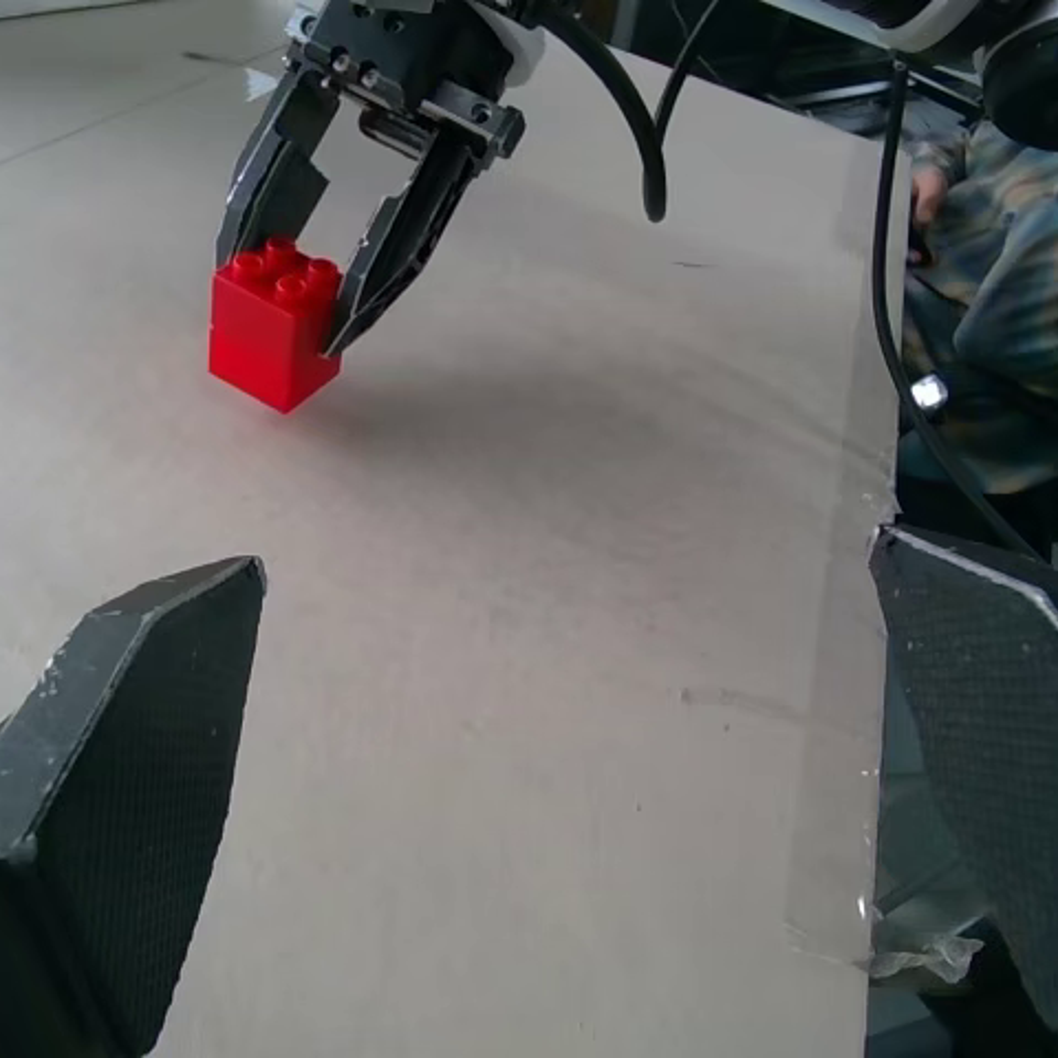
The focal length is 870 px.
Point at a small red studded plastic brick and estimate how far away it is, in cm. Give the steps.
Location: (272, 298)
Opposite edges: (275, 239), (275, 406)
Apparent size = 406 - 239 = 167 px
True size ≈ 5.0 cm
Distance = focal length * true size / apparent size = 870 * 5.0 / 167 = 26.0 cm
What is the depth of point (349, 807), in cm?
19.8
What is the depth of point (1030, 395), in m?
0.859
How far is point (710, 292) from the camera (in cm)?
40.4
